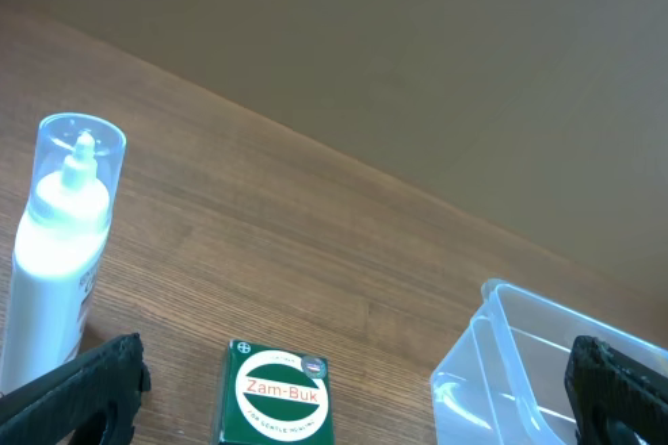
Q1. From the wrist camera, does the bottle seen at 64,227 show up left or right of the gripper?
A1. Left for the bottle seen at 64,227.

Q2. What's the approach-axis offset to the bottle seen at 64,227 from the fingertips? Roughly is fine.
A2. Close to 7 centimetres.

